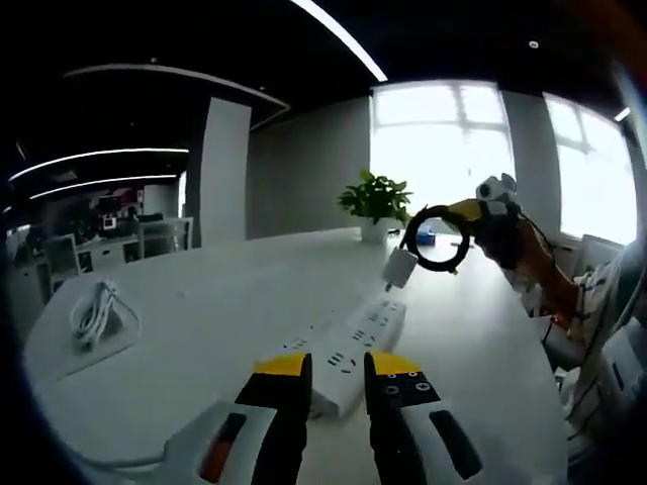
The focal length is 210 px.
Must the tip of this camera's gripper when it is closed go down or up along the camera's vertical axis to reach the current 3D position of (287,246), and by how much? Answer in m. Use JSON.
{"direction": "up", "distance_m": 0.075}

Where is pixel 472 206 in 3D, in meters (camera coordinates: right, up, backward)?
(0.179, 0.057, -0.225)

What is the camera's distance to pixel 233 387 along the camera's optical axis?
0.152m

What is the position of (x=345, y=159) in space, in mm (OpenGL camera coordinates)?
(164, 1172, -2526)

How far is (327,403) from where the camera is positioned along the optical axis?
0.128 m

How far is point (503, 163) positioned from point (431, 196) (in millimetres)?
945

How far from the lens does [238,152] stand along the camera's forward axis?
100.77 inches

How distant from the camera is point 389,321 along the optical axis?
0.769ft

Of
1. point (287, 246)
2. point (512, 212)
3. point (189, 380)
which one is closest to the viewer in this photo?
point (189, 380)

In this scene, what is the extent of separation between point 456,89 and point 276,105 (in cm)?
264.0

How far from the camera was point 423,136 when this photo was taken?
6.489ft

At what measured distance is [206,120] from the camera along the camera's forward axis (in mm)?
2009

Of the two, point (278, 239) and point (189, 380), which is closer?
point (189, 380)

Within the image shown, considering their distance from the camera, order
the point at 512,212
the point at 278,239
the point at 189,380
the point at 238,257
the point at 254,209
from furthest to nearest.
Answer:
the point at 254,209 → the point at 278,239 → the point at 238,257 → the point at 512,212 → the point at 189,380

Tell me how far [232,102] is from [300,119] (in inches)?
43.31

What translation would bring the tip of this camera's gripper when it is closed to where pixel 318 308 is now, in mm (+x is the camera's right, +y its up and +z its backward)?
(-19, -41, -209)

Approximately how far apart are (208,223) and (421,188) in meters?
2.567

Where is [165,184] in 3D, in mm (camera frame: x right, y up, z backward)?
(-4374, 1762, -4111)

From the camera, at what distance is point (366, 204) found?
101.1 cm

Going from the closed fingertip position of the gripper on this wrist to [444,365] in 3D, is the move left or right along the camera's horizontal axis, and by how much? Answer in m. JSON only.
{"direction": "right", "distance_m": 0.124}

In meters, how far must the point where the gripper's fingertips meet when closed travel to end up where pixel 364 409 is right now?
0.083

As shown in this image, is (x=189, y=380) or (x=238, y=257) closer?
(x=189, y=380)

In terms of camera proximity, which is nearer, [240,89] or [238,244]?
[238,244]

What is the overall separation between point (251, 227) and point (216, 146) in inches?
66.77

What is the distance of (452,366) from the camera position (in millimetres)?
180

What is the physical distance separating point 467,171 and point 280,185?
8.559ft

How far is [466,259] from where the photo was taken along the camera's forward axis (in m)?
0.699
